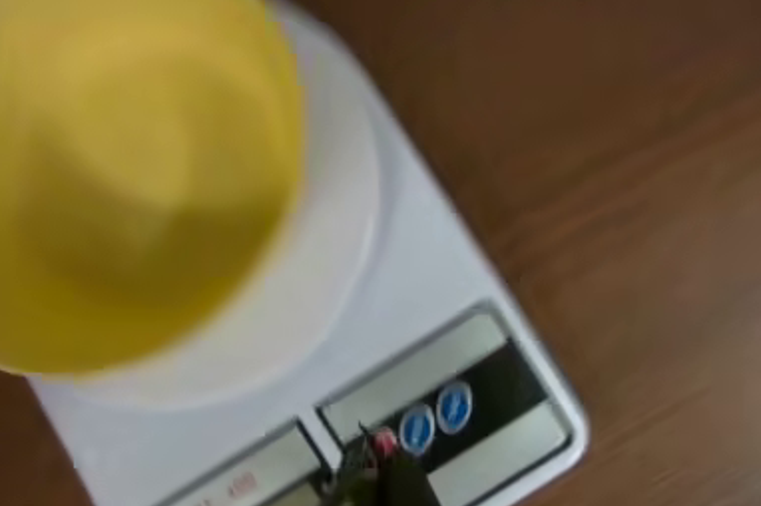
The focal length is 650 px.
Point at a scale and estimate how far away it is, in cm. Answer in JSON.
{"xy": [443, 321], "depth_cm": 21.5}
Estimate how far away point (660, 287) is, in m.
0.234
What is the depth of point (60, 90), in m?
0.208
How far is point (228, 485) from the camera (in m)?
0.213
